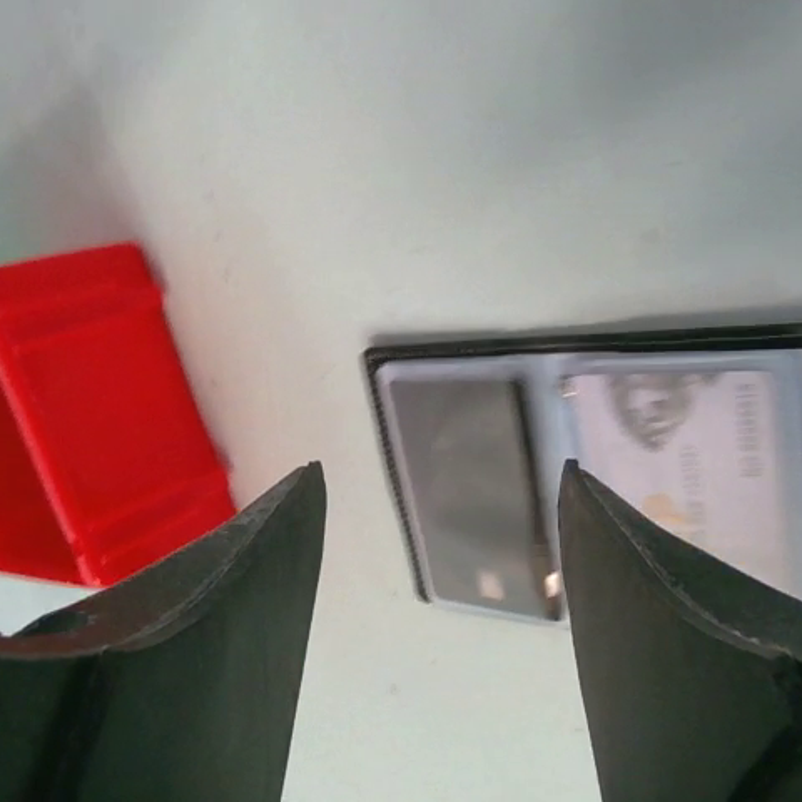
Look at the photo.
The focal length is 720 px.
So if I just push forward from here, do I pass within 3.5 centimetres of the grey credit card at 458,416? no
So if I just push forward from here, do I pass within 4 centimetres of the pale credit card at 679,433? no
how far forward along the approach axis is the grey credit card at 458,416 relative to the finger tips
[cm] Roughly 7.1 centimetres.
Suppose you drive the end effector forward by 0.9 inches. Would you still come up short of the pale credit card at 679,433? yes
